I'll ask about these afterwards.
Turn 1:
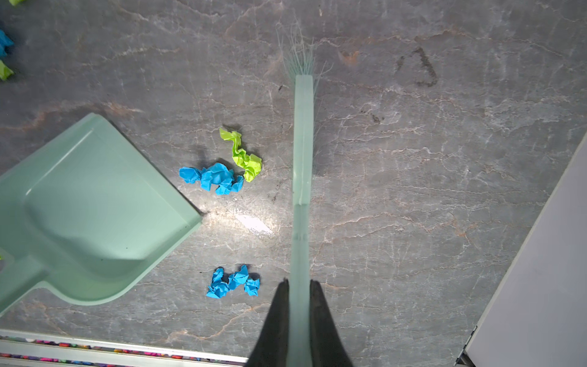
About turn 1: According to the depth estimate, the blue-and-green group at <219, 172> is 22.3cm from the camera.
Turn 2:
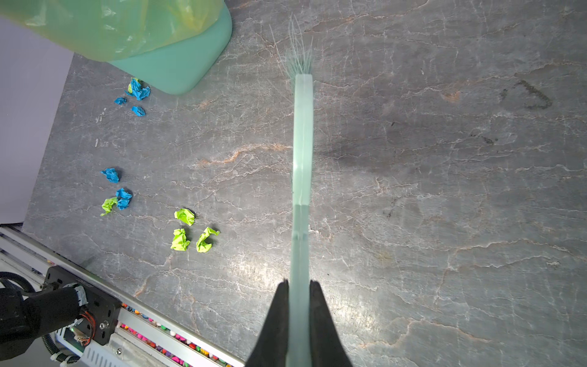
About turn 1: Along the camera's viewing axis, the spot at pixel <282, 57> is 20.6cm out.
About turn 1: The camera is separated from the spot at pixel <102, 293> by 20.7cm.
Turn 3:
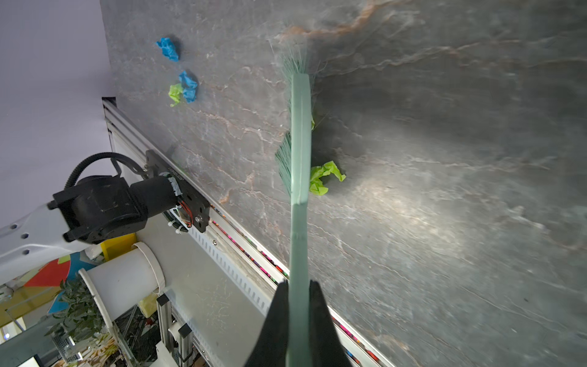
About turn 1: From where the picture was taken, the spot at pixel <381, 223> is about 26.2cm away.
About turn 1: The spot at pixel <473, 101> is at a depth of 23.0cm.
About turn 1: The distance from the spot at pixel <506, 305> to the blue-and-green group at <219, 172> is 43.8cm.
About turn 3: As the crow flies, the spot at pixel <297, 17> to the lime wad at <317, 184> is 14.0cm.
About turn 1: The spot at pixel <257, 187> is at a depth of 23.9cm.
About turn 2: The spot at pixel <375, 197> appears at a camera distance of 27.4cm.
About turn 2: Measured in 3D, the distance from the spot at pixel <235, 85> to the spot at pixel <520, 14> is 39.8cm.
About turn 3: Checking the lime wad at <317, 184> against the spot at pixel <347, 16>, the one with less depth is the spot at pixel <347, 16>.
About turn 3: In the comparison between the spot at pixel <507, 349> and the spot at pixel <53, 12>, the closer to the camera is the spot at pixel <507, 349>.
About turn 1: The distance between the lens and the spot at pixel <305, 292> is 8.1cm.
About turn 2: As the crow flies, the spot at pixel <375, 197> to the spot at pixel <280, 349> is 24.1cm.
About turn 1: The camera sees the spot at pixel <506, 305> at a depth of 30.1cm.
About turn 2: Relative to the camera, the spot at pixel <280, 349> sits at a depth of 6.0cm.
